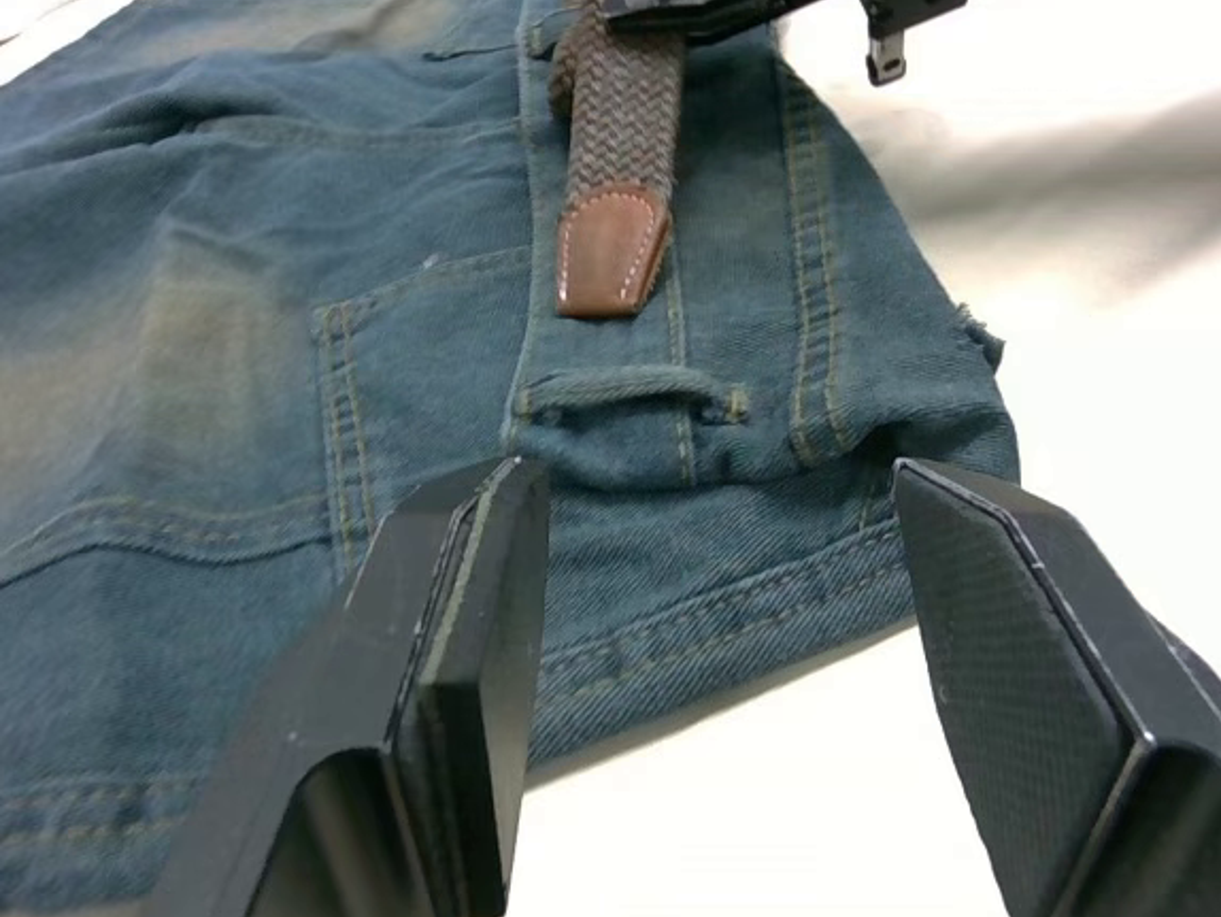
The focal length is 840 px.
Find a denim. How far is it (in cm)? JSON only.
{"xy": [286, 184], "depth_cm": 29.1}
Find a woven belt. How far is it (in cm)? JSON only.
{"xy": [617, 84], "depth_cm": 24.1}
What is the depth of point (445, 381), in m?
0.23
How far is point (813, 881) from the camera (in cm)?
15.2
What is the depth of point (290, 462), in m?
0.21
